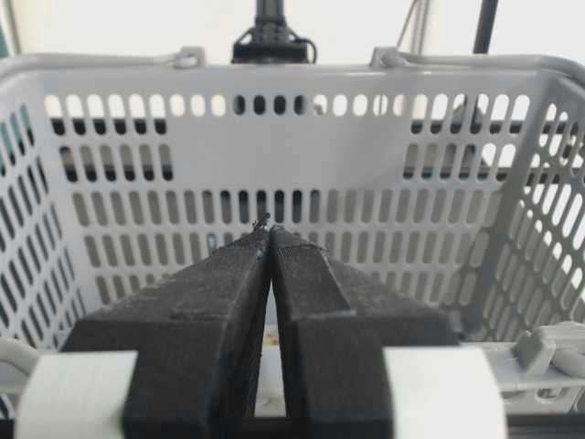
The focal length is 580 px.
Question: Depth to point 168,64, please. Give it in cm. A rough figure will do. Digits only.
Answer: 39

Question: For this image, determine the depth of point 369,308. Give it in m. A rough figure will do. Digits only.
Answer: 0.09

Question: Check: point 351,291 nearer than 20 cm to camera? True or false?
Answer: true

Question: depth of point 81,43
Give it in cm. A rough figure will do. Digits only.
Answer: 113

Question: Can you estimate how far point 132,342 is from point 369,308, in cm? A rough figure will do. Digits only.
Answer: 3

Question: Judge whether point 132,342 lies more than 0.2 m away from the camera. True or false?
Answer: false

